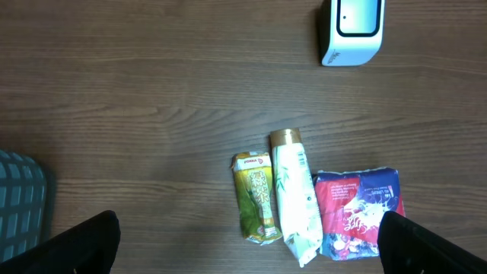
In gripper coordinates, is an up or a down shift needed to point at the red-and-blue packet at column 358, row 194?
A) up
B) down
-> B
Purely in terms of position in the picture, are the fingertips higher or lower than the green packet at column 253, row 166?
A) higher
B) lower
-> B
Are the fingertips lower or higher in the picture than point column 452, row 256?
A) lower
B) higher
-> B
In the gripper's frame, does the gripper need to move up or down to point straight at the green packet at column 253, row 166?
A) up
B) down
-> B
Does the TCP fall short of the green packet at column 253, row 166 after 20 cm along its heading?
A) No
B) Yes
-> B
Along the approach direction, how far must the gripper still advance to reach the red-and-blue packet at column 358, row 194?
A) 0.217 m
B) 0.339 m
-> A
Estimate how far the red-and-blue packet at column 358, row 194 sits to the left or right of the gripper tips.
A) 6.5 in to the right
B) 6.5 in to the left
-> A
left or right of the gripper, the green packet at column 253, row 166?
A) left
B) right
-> B
